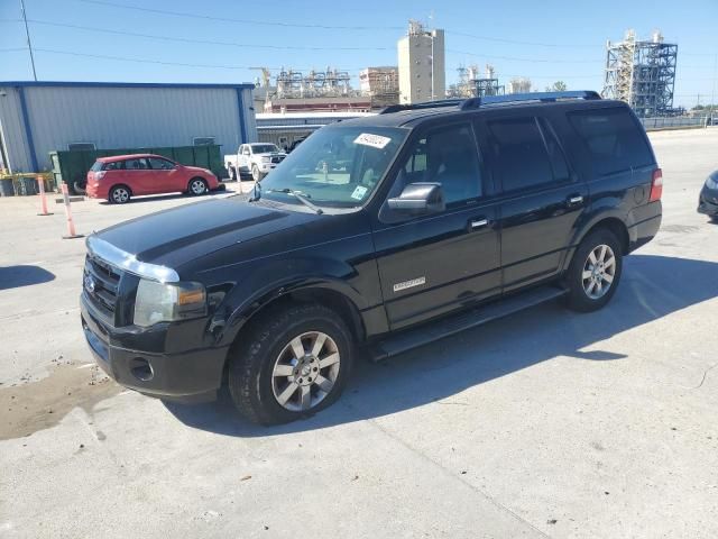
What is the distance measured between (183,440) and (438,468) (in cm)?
159

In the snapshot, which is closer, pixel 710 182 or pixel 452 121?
pixel 452 121

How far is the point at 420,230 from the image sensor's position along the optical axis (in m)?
3.87

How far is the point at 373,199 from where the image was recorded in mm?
3748

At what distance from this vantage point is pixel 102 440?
3.45 meters

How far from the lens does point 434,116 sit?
4.17 metres

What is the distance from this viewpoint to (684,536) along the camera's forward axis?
244 cm

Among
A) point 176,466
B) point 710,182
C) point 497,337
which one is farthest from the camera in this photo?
point 710,182

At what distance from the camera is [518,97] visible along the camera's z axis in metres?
4.98

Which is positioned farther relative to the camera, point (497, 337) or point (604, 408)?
point (497, 337)

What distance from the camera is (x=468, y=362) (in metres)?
4.34

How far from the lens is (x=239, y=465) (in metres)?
3.14

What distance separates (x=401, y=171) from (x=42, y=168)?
27294mm

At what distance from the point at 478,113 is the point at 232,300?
8.28 ft

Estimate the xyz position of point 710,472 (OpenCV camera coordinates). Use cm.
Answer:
(185, 106, 287)

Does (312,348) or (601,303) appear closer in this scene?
(312,348)

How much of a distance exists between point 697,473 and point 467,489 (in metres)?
1.21

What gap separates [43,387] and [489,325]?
379 centimetres

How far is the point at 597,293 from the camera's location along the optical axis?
5.26m

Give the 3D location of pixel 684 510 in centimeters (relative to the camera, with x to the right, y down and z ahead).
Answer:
(155, 114, 260)

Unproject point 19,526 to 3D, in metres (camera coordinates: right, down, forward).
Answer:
(-1.68, 1.27, 2.71)

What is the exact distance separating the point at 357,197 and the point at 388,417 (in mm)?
1512

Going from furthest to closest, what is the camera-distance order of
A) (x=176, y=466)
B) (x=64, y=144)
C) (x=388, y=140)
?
(x=64, y=144) → (x=388, y=140) → (x=176, y=466)
